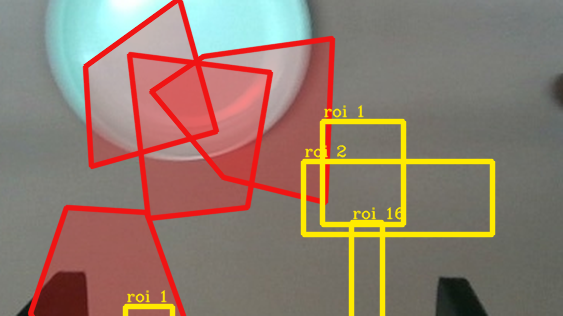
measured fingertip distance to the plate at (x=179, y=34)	34.6 centimetres
